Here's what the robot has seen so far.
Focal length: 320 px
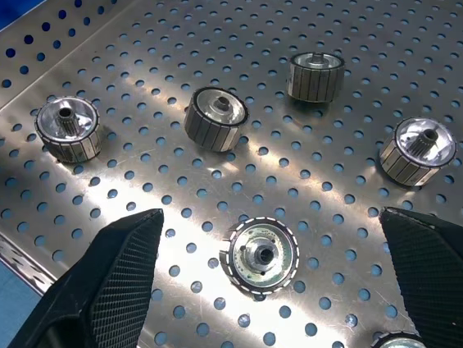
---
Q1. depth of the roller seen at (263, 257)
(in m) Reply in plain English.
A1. The camera is 0.165 m from the roller seen at (263, 257).

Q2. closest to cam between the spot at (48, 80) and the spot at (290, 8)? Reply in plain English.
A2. The spot at (48, 80) sits closer.

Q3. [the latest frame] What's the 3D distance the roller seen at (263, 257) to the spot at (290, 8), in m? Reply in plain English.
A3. They're about 0.230 m apart.

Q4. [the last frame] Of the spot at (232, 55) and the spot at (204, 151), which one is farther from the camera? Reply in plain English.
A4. Probably the spot at (232, 55).

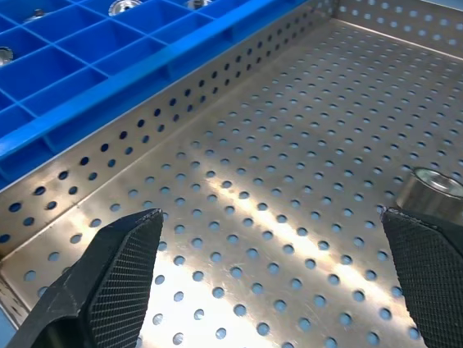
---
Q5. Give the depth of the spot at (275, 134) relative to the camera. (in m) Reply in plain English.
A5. About 0.278 m from the camera.

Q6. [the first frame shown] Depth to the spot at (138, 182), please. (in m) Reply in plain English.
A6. The camera is 0.214 m from the spot at (138, 182).

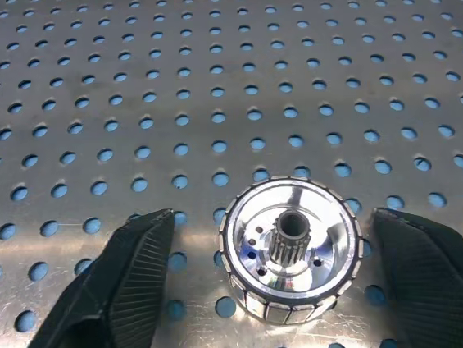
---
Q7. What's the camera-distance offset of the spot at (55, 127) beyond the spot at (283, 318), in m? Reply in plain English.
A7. Around 0.056 m, I think.

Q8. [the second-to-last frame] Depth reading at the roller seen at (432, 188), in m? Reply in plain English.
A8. It's roughly 0.198 m from the lens.

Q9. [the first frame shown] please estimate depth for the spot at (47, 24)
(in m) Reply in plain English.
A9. I'd say 0.239 m.

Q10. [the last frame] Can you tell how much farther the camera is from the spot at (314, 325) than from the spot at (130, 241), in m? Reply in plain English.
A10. 0.022 m, approximately.

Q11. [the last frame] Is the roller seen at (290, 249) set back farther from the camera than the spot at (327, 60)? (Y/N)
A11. N

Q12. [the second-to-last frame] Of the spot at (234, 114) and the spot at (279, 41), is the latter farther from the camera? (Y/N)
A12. Y

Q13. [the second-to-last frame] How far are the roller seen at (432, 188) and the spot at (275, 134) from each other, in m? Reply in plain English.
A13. That's roughly 0.125 m.

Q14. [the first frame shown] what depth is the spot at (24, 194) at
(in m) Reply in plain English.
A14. It's 0.208 m away.

